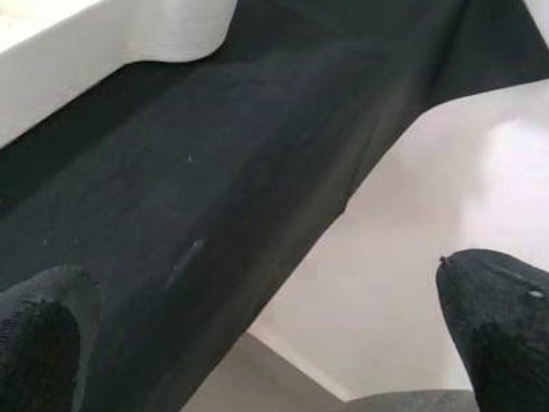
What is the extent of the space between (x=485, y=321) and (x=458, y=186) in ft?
1.636

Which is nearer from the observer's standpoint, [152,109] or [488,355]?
[488,355]

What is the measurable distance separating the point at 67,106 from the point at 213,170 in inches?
2.93

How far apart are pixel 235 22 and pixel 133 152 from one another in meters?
0.119

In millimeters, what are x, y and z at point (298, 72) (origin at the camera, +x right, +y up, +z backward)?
(13, 73, -305)

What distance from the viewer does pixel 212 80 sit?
0.927ft

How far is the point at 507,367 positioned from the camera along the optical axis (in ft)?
0.267

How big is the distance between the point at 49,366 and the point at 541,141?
1.628 feet

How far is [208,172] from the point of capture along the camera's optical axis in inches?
9.67

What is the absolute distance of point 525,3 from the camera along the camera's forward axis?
0.445 metres

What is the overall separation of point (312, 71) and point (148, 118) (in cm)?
10.1

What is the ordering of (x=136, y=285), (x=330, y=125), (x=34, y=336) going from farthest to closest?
(x=330, y=125) > (x=136, y=285) > (x=34, y=336)

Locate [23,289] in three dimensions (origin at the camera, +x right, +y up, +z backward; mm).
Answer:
(-39, -13, -82)

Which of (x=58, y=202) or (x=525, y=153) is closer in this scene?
(x=58, y=202)

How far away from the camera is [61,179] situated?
0.223 metres

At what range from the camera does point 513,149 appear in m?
0.508

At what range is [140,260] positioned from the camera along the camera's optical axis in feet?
0.690

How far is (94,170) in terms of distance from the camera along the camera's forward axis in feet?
0.755

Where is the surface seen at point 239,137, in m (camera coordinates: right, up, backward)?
(-0.017, 0.033, -0.264)

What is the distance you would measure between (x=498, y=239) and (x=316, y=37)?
0.344 m

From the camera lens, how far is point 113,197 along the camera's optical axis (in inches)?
8.85

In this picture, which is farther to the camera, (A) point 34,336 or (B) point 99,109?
(B) point 99,109

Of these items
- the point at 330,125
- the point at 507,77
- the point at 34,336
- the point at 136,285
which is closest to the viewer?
the point at 34,336
